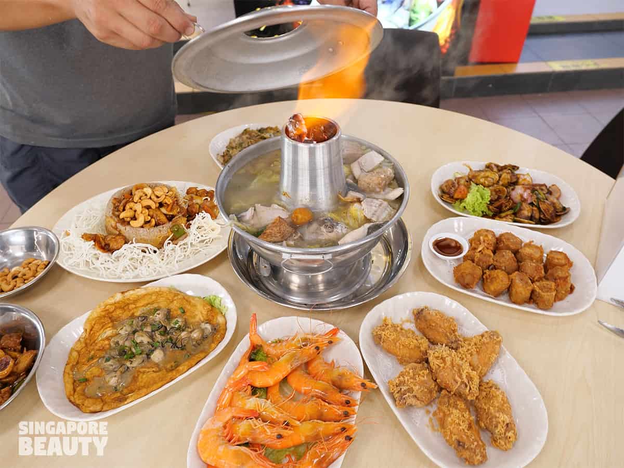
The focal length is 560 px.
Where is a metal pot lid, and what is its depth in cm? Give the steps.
Position in the image: (277, 53)
Edges: (172, 68), (381, 29)
Apparent span = √((381 - 172)² + (68 - 29)²) = 213 px
Actual span ≈ 31.6 cm
Distance from the camera = focal length × actual span / apparent span = 560 × 31.6 / 213 = 83.1 cm
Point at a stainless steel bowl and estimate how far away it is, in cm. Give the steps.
Position in the image: (308, 255)
Edges: (216, 194), (379, 237)
Apparent span = √((379 - 216)² + (237 - 194)²) = 169 px
Actual span ≈ 23.2 cm
Distance from the camera = focal length × actual span / apparent span = 560 × 23.2 / 169 = 76.9 cm
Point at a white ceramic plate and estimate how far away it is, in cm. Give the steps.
Position in the image: (74, 333)
Edges: (38, 390), (228, 293)
Apparent span = √((228 - 38)² + (390 - 293)²) = 213 px
Actual span ≈ 28.3 cm
Distance from the camera = focal length × actual span / apparent span = 560 × 28.3 / 213 = 74.4 cm
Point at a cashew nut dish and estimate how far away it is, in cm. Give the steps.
Position in the image: (141, 231)
Edges: (61, 247), (218, 215)
Apparent span = √((218 - 61)² + (247 - 215)²) = 160 px
Actual span ≈ 26.7 cm
Distance from the camera = focal length × actual span / apparent span = 560 × 26.7 / 160 = 93.5 cm
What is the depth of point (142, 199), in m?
0.934
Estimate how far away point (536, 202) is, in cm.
98.0
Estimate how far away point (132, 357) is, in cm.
75.9
